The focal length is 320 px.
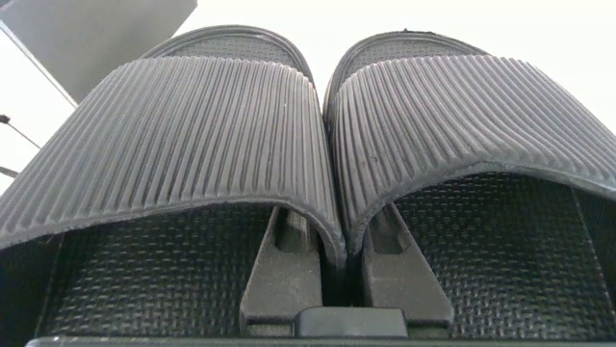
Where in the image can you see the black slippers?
[221, 135]

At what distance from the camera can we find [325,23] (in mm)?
366

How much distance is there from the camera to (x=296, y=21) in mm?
370

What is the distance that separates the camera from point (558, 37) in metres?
0.348

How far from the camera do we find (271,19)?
1.223 feet

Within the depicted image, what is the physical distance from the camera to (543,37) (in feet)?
1.154

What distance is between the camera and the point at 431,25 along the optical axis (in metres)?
0.367

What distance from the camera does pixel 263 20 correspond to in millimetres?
372
